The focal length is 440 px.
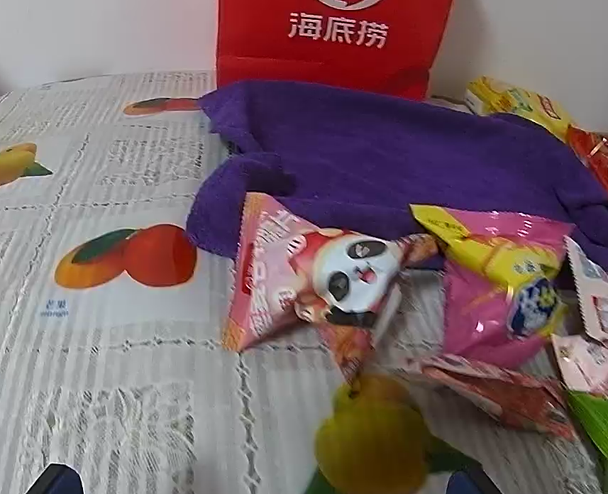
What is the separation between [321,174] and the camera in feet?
1.056

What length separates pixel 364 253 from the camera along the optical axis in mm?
176

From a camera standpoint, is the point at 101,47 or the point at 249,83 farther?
the point at 101,47

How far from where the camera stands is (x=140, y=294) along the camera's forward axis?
0.212 meters

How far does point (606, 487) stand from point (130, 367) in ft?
0.806

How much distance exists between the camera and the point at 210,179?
0.248 m

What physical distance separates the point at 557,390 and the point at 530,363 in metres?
0.033

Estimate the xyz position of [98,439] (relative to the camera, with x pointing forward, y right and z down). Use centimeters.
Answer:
(14.9, -8.3, 7.5)

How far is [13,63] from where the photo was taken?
0.431 meters

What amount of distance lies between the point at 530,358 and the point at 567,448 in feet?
0.188

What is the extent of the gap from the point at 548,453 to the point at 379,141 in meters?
0.291

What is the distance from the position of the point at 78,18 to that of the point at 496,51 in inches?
21.13

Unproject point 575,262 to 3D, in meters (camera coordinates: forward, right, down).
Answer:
(0.230, 0.165, 0.001)

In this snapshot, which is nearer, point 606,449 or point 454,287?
point 606,449

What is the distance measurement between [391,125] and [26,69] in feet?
1.448

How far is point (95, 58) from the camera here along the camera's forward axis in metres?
0.464

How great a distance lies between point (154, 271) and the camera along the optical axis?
22.6cm

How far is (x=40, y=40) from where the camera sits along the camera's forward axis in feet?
1.394

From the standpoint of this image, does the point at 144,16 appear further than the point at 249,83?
Yes

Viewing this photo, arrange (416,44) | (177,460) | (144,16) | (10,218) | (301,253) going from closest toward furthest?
(177,460)
(301,253)
(10,218)
(416,44)
(144,16)

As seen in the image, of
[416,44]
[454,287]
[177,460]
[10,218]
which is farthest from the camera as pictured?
[416,44]

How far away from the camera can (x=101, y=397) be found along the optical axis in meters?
0.164

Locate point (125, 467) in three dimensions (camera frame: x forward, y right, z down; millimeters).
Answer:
(143, -69, 83)
